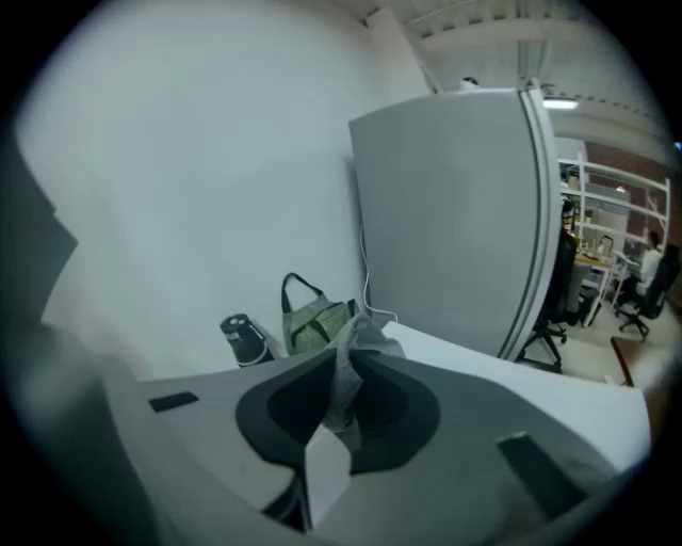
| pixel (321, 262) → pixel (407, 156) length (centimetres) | 41.7 |
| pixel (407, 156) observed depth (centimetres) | 36.1 |
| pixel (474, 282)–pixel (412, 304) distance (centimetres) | 22.5 |
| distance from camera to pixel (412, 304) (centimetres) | 55.2 |
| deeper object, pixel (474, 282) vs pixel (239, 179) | pixel (474, 282) |
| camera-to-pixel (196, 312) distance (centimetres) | 30.6 |
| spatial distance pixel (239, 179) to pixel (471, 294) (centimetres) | 71.8 |
